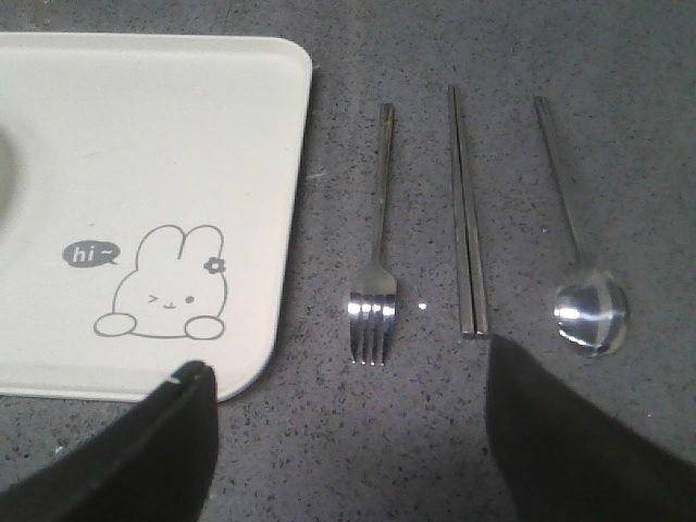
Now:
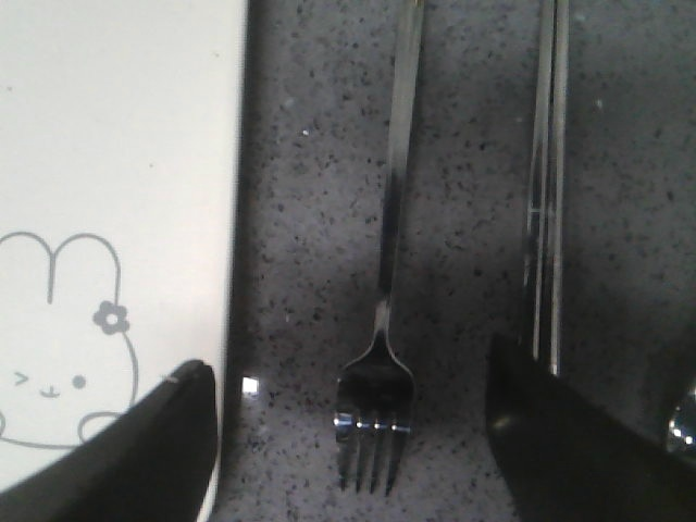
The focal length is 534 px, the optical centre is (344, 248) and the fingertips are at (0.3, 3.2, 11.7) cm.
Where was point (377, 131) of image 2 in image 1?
[370, 180]
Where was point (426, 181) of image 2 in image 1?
[398, 200]
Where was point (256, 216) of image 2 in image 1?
[303, 218]
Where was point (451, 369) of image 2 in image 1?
[419, 291]
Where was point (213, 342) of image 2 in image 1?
[275, 274]
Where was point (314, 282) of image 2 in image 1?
[335, 248]
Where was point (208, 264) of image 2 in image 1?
[274, 238]
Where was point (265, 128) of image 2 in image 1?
[310, 179]
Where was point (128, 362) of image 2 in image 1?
[222, 288]
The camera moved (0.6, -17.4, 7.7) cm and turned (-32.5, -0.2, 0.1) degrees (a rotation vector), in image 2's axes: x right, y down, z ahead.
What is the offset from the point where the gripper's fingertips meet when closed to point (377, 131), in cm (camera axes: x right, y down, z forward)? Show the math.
Match in image 1: (370, 180)
Lens distortion: small
Corrected for the turn = (370, 180) rotated by (32.5, 0.2, -0.1) degrees = (379, -196)
Parallax in y = -196 − 131 = -327 px
Pixels from centre = -196 − 248 = -444 px
Depth = (focal length × move down − pixels from centre × move ahead) ÷ parallax = (534 × (-17.4) − (-444) × 7.7) ÷ (-327) = (-9291.6 − (-3418.8)) ÷ (-327) = -5872.8 ÷ (-327) = 18.0 cm
Right of the camera = (x − centre x) × depth ÷ focal length = (377 − 344) × 18.0 ÷ 534 = 1.1 cm
Down from the camera = (y − centre y) × depth ÷ focal length = (131 − 248) × 18.0 ÷ 534 = -3.9 cm
From the fingertips = (right, down, depth) − fingertips = (1.1, -3.9, 18.0) − (0.3, 3.2, 11.7) = (0.8, -7.1, 6.3) cm
Between the fingers? no
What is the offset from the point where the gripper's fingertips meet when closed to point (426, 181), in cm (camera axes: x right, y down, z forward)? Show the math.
Match in image 1: (398, 200)
Lens distortion: small
Corrected for the turn = (398, 200) rotated by (32.5, 0.2, -0.1) degrees = (414, -164)
Parallax in y = -164 − 181 = -345 px
Pixels from centre = -164 − 248 = -412 px
Depth = (focal length × move down − pixels from centre × move ahead) ÷ parallax = (534 × (-17.4) − (-412) × 7.7) ÷ (-345) = (-9291.6 − (-3172.4)) ÷ (-345) = -6119.2 ÷ (-345) = 17.7 cm
Right of the camera = (x − centre x) × depth ÷ focal length = (426 − 344) × 17.7 ÷ 534 = 2.7 cm
Down from the camera = (y − centre y) × depth ÷ focal length = (181 − 248) × 17.7 ÷ 534 = -2.2 cm
From the fingertips = (right, down, depth) − fingertips = (2.7, -2.2, 17.7) − (0.3, 3.2, 11.7) = (2.4, -5.4, 6.0) cm
Between the fingers? no
